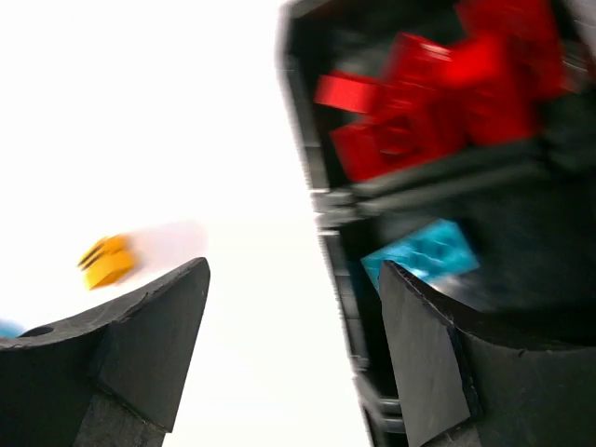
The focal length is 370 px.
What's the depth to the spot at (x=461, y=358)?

0.07 m

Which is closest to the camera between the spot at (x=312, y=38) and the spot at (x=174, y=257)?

the spot at (x=312, y=38)

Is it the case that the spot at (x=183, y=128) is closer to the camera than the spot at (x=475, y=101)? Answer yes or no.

no

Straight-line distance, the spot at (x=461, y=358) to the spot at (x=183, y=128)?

0.36 m

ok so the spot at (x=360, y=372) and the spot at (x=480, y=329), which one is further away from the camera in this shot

the spot at (x=360, y=372)

